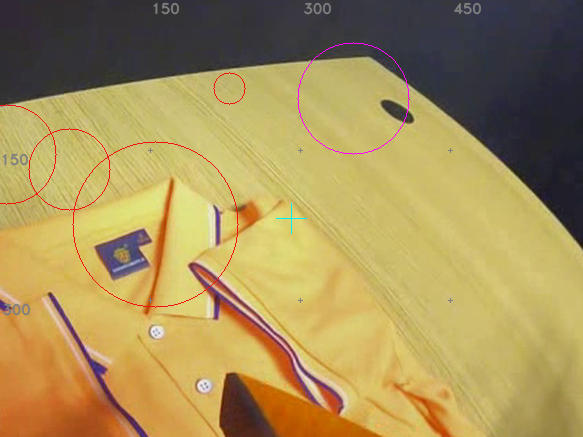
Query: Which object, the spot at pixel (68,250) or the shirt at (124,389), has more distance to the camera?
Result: The spot at pixel (68,250)
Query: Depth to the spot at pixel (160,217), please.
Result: 12.4in
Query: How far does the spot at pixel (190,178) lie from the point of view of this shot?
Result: 14.4in
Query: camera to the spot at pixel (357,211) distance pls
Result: 16.6in
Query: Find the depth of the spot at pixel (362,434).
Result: 4.6in
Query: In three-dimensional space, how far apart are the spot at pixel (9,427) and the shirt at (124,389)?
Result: 2.7in
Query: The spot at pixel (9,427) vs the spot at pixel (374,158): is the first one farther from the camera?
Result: No
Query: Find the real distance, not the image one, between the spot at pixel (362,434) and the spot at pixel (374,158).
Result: 16.3in
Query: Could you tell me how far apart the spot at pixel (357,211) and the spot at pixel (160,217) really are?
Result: 7.6in
